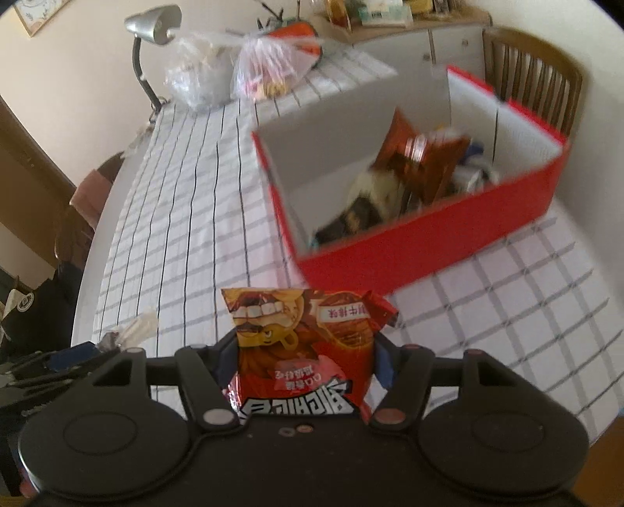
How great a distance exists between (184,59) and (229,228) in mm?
587

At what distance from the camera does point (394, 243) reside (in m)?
0.199

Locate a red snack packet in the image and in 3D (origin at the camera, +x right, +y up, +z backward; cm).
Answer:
[303,343], at (-0.1, -3.2, -11.9)

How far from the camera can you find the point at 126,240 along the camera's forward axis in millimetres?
483

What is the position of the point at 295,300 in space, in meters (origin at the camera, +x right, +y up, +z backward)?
(-0.005, -0.015, -0.127)

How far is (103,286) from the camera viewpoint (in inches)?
17.15

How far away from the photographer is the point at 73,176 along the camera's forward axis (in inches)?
39.02

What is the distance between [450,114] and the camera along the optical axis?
0.348m

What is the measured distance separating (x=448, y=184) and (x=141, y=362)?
293 millimetres

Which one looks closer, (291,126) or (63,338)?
(291,126)

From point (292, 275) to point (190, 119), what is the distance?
2.233ft

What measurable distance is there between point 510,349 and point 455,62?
1.022 m

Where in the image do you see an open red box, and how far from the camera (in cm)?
(428, 234), 20.1 cm

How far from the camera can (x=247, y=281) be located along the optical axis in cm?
33.3

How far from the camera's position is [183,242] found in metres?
0.413

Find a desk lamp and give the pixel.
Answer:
(152,31)

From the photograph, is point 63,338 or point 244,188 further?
point 63,338

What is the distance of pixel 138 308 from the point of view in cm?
37.3

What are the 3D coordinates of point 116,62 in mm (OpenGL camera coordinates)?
(-720, 766, -712)

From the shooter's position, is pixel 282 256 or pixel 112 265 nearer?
pixel 282 256
